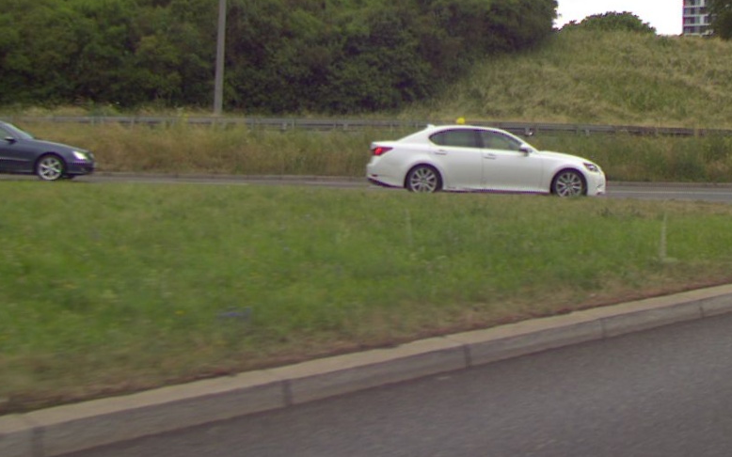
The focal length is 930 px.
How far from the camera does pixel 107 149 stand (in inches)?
1108

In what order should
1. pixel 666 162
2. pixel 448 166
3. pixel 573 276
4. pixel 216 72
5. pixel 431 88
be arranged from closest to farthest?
1. pixel 573 276
2. pixel 448 166
3. pixel 666 162
4. pixel 216 72
5. pixel 431 88

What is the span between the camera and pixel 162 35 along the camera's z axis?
147 feet

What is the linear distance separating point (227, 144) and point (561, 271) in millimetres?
21061

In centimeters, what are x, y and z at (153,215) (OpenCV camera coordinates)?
(-252, -15, 1127)

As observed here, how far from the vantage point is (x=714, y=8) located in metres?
68.4

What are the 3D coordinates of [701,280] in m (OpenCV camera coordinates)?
(2.98, 0.44, 8.28)

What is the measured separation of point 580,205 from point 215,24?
3340 cm

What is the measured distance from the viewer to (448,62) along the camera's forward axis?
48599mm

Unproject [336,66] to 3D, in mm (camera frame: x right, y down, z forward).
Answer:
(-1449, -7667, 45513)

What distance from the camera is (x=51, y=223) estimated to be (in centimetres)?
1027

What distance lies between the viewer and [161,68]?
44.3 meters

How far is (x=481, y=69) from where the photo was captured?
50.6 meters

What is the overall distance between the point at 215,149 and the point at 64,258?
20570 millimetres

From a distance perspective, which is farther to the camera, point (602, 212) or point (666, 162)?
point (666, 162)

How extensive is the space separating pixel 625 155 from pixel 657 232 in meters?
17.5

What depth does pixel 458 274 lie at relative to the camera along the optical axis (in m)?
8.18

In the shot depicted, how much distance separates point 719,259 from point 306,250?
4.17 m

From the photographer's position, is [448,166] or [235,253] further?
[448,166]

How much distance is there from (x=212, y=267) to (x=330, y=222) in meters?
2.75

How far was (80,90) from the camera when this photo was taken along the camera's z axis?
4446 centimetres

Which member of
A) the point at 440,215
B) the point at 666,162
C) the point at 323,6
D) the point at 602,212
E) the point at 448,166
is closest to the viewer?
the point at 440,215

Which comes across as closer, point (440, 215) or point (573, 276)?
point (573, 276)
